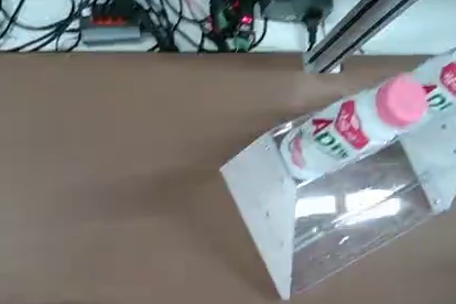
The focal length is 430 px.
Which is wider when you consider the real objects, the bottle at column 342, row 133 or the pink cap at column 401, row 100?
bottle

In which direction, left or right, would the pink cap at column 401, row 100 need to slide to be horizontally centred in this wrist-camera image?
left

